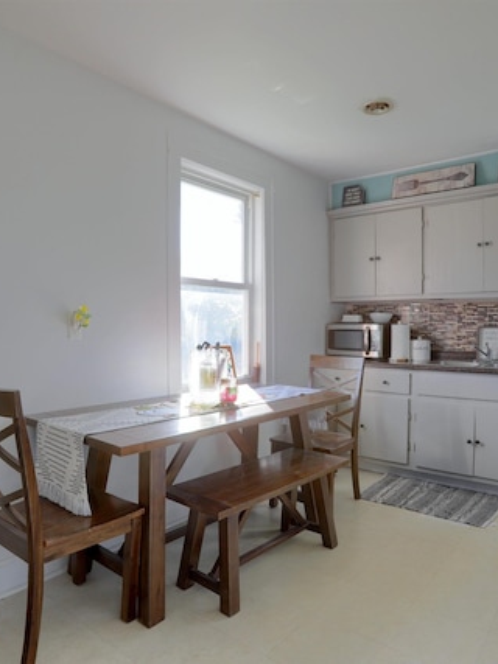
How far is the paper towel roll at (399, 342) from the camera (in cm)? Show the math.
Endpoints: (400, 322), (399, 362)
True size ≈ 32.4 cm
Apparent size = √((400 − 399)² + (362 − 322)²) = 40 px
Focal length ≈ 480 px
Depth = focal length × true size ÷ apparent size = 480 × 32.4 ÷ 40 = 388.8 cm
